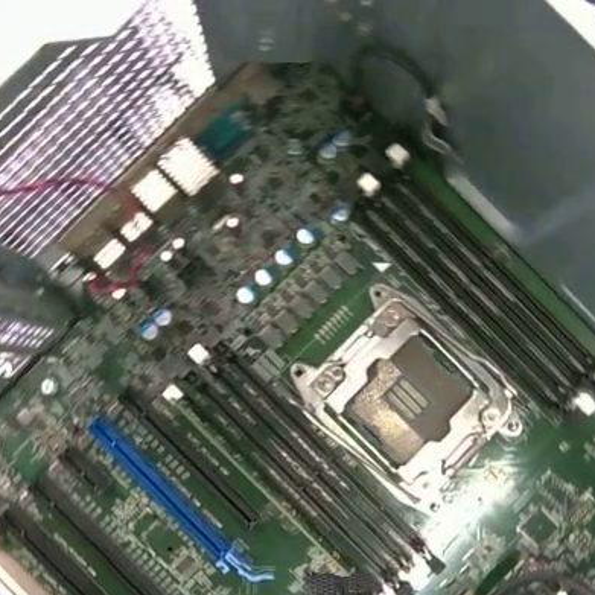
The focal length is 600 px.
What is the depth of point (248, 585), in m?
0.296
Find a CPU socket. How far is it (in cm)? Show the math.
Location: (400, 394)
Opposite edges: (347, 340), (472, 456)
Apparent span = sqrt((472 - 347)**2 + (456 - 340)**2) = 171 px
Physical span ~ 8.4 cm
Distance from the camera = focal length * physical span / apparent span = 600 * 8.4 / 171 = 29.5 cm
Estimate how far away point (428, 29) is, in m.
0.221
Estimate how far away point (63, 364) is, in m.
0.299
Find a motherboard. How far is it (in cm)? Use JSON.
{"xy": [314, 373], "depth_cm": 29.7}
